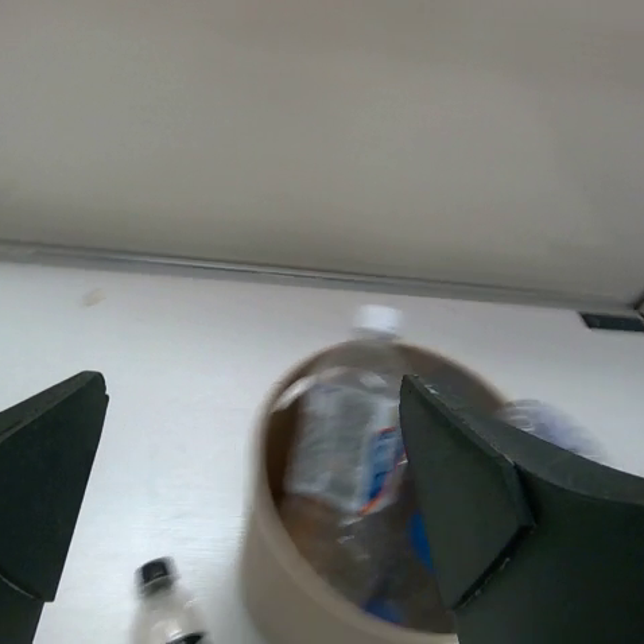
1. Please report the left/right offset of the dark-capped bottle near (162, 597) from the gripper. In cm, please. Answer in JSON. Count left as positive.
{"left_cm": 8.5}
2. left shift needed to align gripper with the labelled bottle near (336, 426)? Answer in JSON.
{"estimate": false}
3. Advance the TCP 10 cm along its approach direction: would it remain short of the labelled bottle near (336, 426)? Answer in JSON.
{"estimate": false}
